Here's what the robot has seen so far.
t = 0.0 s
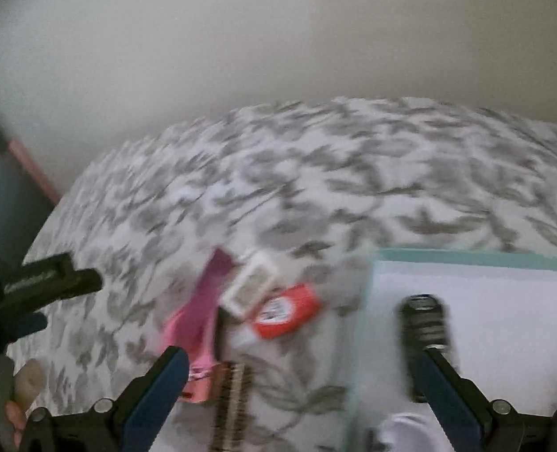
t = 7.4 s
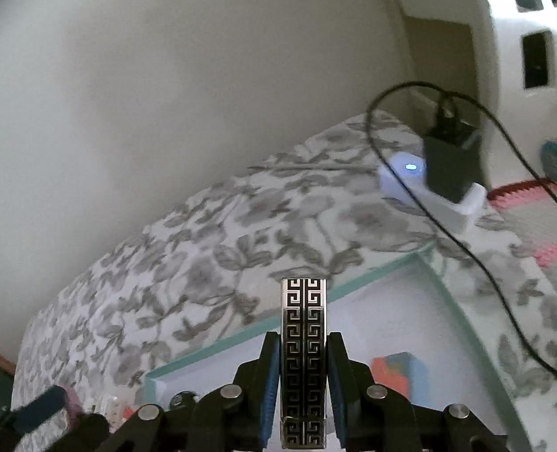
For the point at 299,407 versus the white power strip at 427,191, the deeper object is the white power strip at 427,191.
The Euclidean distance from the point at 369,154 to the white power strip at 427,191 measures 136 mm.
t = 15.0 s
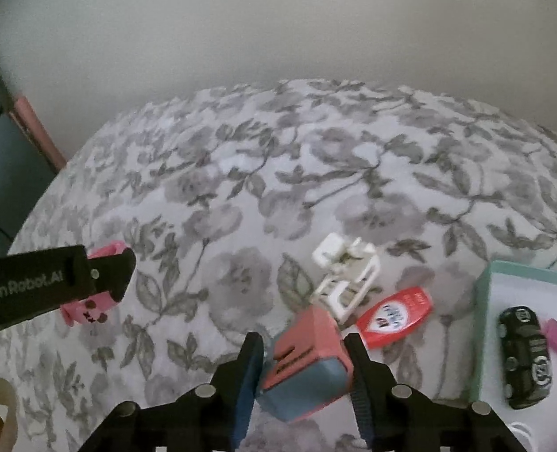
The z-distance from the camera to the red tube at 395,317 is 151 mm.
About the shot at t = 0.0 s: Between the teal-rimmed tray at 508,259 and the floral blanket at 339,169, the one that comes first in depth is the teal-rimmed tray.
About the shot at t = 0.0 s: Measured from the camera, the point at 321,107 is 412 mm away.
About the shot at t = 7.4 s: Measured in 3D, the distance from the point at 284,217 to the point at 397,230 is 137 mm.
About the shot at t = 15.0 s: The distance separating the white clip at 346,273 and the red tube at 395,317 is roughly 43 mm.
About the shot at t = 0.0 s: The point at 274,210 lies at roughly 281 mm from the camera.
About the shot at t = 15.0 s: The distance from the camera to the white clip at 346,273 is 154 mm.
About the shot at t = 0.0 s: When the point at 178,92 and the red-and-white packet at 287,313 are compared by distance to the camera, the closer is the red-and-white packet at 287,313.
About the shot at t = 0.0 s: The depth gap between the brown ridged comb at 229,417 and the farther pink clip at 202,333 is 35 mm.
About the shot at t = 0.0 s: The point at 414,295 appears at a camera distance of 163 mm.
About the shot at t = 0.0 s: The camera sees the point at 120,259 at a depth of 323 mm.
